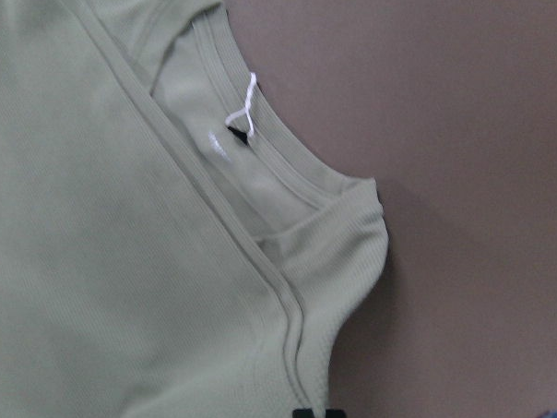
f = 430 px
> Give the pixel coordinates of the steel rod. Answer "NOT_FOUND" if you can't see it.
NOT_FOUND
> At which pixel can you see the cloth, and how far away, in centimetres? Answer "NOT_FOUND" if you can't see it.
x=125, y=214, 28.8 cm
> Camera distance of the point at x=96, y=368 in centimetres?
Judging by eye, the point at x=96, y=368 is 28.0 cm from the camera.
